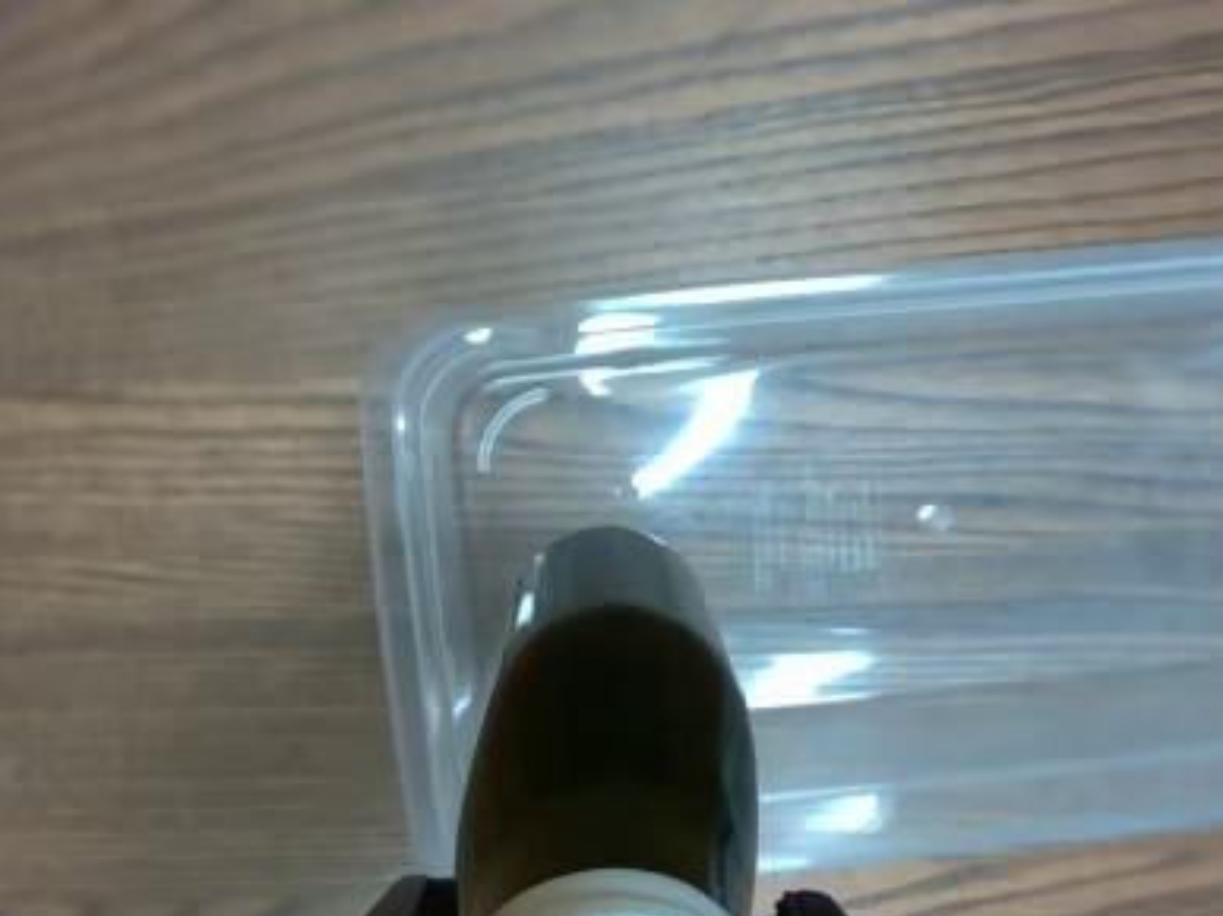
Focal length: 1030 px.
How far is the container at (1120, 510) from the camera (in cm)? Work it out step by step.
Actual size ≈ 19.0 cm
Opposite edges: (981, 261), (1034, 840)
Apparent size = √((1034 − 981)² + (840 − 261)²) = 581 px
Depth = focal length × actual size / apparent size = 1030 × 19.0 / 581 = 33.7 cm
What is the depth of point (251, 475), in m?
0.309
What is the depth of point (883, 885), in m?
0.342
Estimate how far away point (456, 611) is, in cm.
31.9
